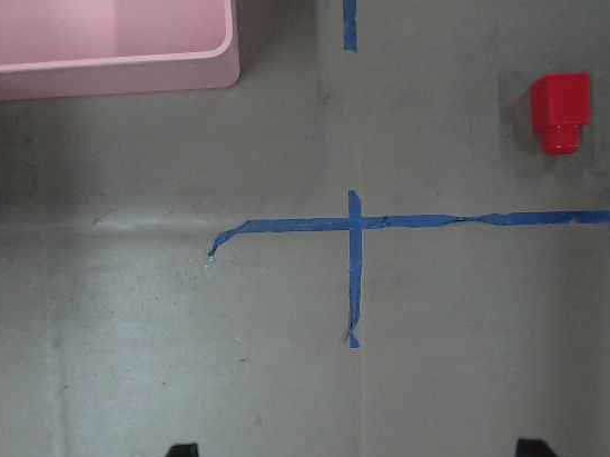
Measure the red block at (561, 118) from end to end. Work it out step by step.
Real span ≈ 5.8 cm
Opposite edges: (561, 73), (561, 154)
Apparent span = 154 - 73 = 81 px
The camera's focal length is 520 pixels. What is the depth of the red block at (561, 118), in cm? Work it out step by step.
Distance from the camera = focal length × real span / apparent span = 520 × 5.8 / 81 = 37.2 cm
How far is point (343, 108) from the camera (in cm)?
40.7
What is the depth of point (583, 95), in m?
0.377
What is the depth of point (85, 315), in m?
0.419
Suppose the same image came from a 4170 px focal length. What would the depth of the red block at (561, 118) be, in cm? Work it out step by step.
Distance from the camera = focal length × real span / apparent span = 4170 × 5.8 / 81 = 298.6 cm
